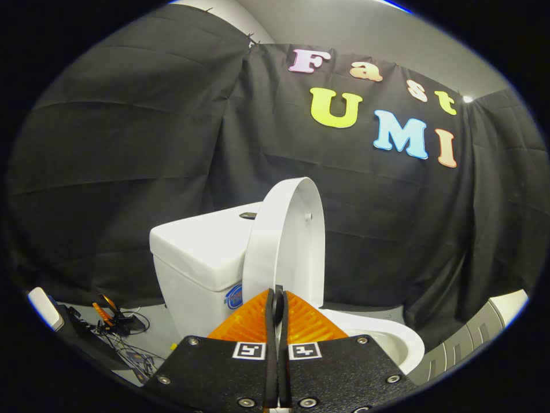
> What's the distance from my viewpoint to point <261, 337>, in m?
Approx. 0.078 metres
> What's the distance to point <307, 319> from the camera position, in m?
Approx. 0.094 metres
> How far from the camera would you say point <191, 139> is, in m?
Approx. 0.822 metres
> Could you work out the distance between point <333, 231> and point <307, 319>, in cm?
Approx. 94.5 centimetres
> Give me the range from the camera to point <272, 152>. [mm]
Approx. 1014 millimetres
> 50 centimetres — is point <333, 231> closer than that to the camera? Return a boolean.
False
